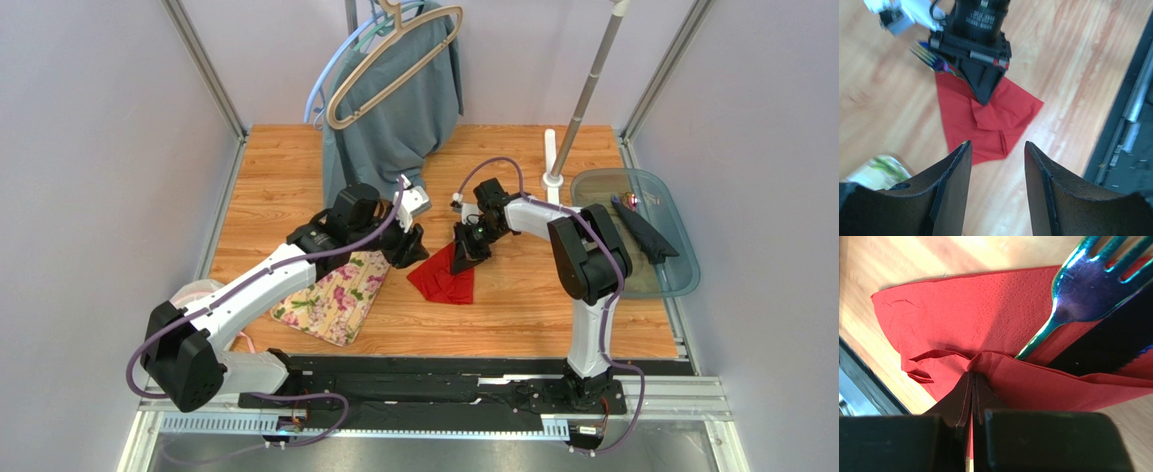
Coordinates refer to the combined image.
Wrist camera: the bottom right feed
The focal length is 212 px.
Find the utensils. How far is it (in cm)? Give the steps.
Position in the image: (1079, 280)
Opposite edges: (1068, 258), (1111, 311)
Size in the image = sqrt((1111 - 1068)^2 + (311 - 258)^2) = 68 px
Physical size ≈ 2.5 cm
Depth = focal length * physical size / size in the image = 212 * 2.5 / 68 = 7.8 cm
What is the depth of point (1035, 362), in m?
0.109
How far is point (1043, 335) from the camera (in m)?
0.096
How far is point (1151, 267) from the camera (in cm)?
6.3
